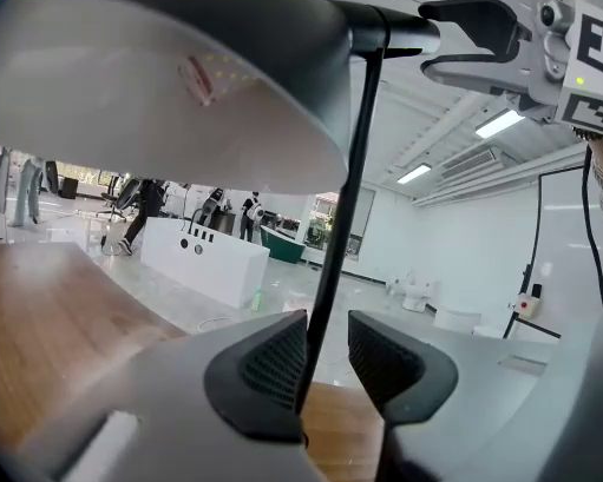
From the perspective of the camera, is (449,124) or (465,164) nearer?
(449,124)

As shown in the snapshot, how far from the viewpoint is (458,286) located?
239.8 centimetres

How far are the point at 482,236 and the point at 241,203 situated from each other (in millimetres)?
5648

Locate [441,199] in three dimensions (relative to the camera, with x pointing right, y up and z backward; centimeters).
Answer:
(305.9, 87.9, -312.0)

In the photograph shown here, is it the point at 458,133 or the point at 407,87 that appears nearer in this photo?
the point at 407,87

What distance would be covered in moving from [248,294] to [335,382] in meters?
1.27

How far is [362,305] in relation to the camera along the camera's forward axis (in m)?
2.90

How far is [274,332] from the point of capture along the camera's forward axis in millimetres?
85

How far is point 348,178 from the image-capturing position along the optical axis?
10.6 cm

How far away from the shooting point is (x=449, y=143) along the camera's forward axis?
6.432 feet

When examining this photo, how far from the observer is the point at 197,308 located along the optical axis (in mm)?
1625

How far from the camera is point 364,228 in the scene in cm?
425.5

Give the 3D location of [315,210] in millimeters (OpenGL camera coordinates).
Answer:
(353, 784, -4479)

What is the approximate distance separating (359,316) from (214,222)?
5.27m

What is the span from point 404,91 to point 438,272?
3341 millimetres

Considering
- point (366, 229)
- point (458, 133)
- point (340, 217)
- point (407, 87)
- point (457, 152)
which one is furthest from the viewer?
point (366, 229)

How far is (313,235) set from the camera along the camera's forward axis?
14.867 ft

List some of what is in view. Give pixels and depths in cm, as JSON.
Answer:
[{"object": "thin lamp stem", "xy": [345, 192], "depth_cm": 10.8}]
